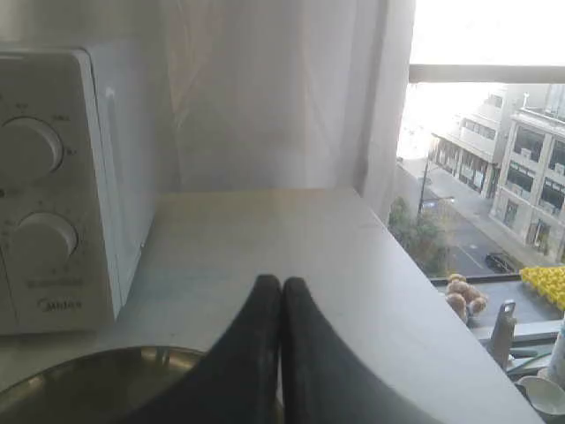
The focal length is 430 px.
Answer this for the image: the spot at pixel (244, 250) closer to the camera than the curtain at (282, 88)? yes
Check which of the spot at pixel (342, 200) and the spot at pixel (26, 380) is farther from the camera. the spot at pixel (342, 200)
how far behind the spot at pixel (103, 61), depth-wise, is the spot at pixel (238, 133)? approximately 42.5 cm
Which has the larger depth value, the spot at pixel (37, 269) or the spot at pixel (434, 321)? the spot at pixel (434, 321)
